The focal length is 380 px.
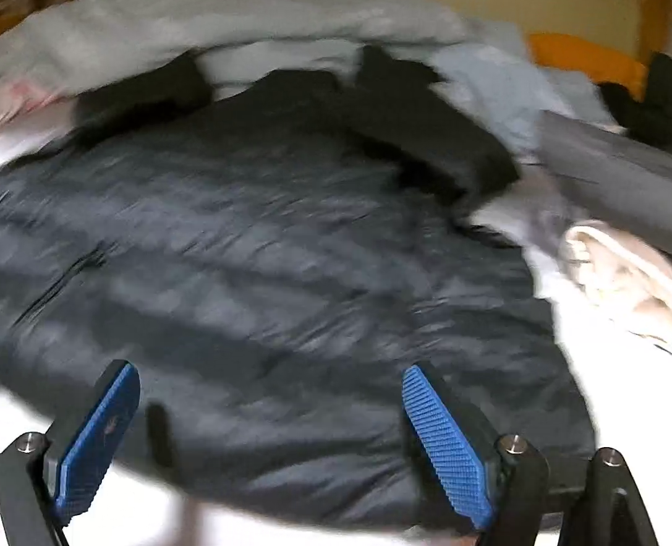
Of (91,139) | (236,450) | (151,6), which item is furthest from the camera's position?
(151,6)

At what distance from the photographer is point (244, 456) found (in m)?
0.117

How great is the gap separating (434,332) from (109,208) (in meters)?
0.221

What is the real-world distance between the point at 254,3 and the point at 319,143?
1.455 ft

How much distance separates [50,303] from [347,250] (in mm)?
161

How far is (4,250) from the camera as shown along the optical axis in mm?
164

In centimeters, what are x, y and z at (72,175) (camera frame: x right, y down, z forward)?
(-24.9, -9.4, 29.1)

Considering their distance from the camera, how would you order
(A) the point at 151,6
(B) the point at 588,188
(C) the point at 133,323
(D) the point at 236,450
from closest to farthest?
1. (D) the point at 236,450
2. (C) the point at 133,323
3. (B) the point at 588,188
4. (A) the point at 151,6

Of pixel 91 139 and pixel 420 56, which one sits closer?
pixel 91 139

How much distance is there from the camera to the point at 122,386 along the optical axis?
0.087 m

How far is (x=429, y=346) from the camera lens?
6.77 inches

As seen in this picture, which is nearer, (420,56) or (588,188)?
(588,188)

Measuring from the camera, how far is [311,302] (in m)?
0.180

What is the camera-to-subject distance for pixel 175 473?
0.115 m

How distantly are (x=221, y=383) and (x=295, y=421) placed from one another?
3.1cm

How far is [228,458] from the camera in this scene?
0.116 m

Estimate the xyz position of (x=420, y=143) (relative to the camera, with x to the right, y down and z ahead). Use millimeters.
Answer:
(91, -132, 373)

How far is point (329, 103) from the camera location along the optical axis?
486 millimetres

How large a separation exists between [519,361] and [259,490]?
0.127 metres

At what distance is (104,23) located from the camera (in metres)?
0.570

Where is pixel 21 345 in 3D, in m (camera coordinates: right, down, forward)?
(-0.130, 0.033, 0.118)

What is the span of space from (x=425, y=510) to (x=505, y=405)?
0.055m

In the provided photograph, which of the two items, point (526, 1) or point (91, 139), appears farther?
point (526, 1)
